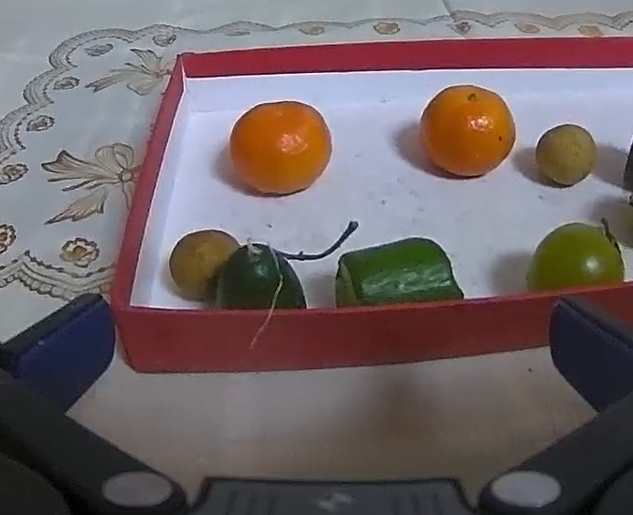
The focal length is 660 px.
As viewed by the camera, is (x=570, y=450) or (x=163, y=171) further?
(x=163, y=171)

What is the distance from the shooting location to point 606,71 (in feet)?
1.16

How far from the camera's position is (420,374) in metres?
0.22

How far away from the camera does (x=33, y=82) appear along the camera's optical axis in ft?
1.29

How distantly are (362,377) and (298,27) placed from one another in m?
0.30

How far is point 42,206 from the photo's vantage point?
0.29m

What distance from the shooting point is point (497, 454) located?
194 millimetres

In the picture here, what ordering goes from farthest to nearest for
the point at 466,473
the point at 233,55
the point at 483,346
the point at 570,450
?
the point at 233,55
the point at 483,346
the point at 466,473
the point at 570,450

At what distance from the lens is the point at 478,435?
199 mm

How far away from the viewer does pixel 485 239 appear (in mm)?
268

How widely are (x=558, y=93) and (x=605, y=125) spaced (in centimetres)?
3.7

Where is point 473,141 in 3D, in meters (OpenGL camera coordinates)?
(0.069, 0.050, -0.282)

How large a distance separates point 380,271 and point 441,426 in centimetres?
5.4

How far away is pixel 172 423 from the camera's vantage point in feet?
0.68

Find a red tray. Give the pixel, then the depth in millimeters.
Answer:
[334, 340], 206 millimeters

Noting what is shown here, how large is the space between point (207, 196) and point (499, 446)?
0.17 meters

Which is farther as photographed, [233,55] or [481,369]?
[233,55]

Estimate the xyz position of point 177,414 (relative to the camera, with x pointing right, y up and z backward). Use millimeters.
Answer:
(-45, -52, -209)
